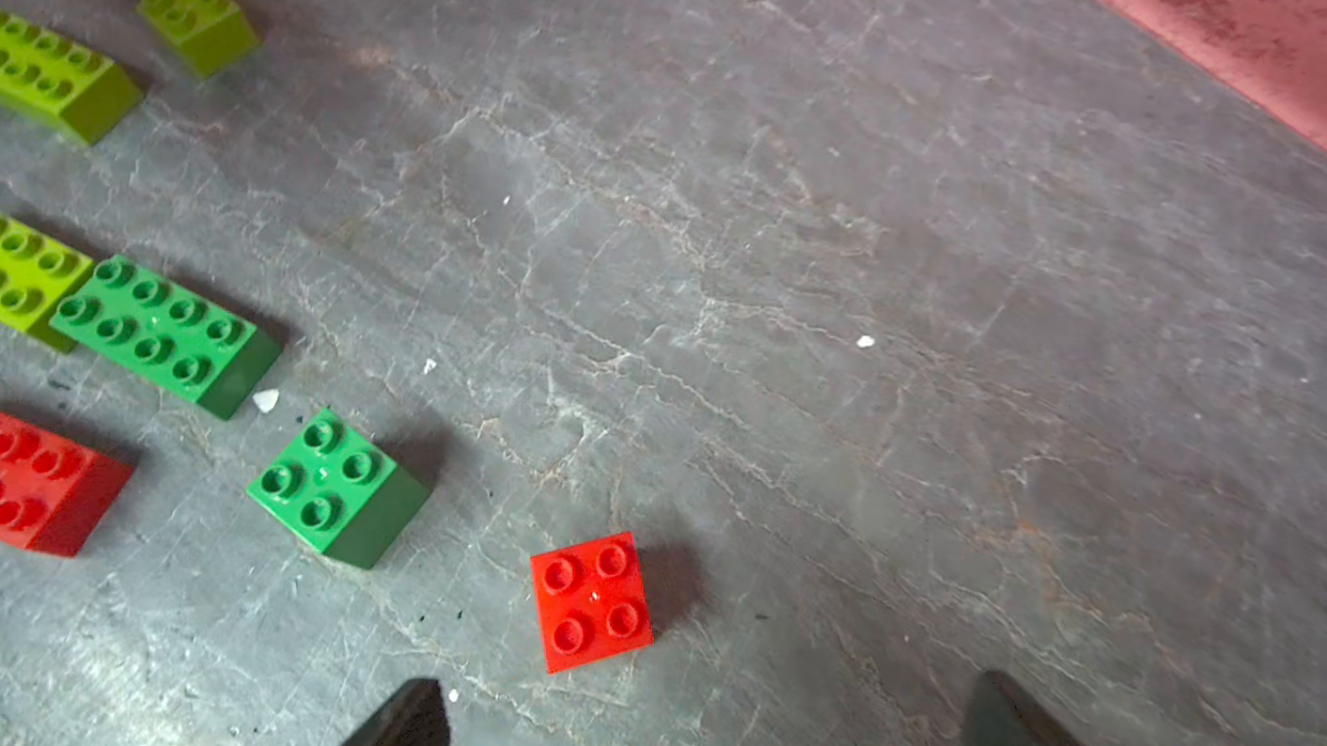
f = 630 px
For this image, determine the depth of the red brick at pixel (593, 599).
The distance from the camera to the red brick at pixel (593, 599) is 18.9 cm.
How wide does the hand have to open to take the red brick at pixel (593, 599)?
In reality, the red brick at pixel (593, 599) is 3.2 cm wide.
